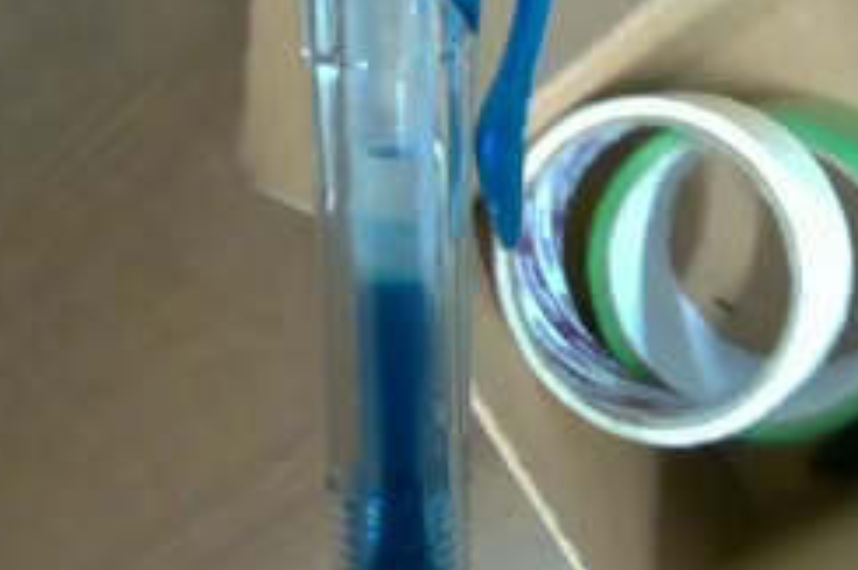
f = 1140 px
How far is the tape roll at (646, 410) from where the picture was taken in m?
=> 0.306 meters.
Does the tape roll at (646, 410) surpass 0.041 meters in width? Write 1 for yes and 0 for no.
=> 1
